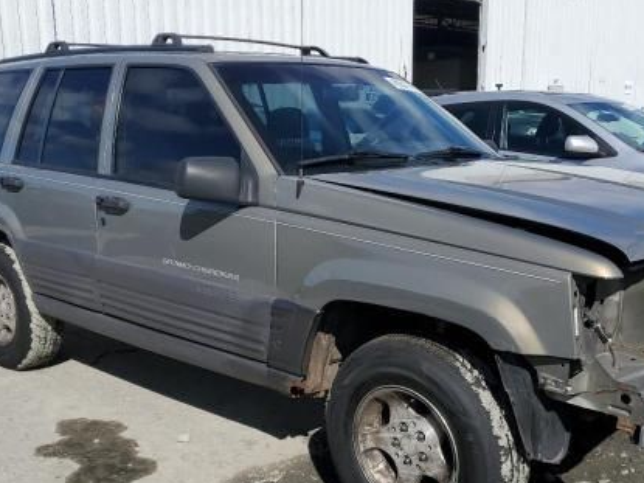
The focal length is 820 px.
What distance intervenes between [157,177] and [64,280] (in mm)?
1028

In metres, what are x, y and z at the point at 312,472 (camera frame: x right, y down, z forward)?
(-0.05, 1.12, 3.90)

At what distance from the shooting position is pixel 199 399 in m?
4.87

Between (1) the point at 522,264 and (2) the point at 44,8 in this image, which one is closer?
(1) the point at 522,264

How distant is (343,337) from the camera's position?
11.6 feet

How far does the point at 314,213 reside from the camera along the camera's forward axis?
3.35 meters

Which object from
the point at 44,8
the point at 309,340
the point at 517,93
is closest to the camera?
the point at 309,340

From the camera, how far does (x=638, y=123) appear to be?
7.95 m

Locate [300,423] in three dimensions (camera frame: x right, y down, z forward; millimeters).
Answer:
(-122, 1015, 4523)

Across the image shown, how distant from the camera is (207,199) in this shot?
357 cm

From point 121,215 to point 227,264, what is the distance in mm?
775

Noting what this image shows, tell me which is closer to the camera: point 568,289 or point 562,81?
point 568,289

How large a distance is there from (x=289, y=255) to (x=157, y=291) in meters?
0.91

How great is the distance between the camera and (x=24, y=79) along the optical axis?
503 cm

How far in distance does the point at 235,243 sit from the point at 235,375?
62cm

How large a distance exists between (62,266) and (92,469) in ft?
3.90

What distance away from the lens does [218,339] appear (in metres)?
3.77

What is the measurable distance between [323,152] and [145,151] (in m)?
0.97

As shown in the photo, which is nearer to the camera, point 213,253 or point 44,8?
point 213,253

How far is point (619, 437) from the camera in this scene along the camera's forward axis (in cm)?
426

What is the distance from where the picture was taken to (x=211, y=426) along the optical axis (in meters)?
4.49

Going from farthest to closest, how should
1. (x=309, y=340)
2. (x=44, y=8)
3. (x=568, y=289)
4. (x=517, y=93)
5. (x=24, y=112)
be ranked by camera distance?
(x=44, y=8)
(x=517, y=93)
(x=24, y=112)
(x=309, y=340)
(x=568, y=289)

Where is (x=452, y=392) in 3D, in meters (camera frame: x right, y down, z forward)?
(0.48, 0.55, 2.96)
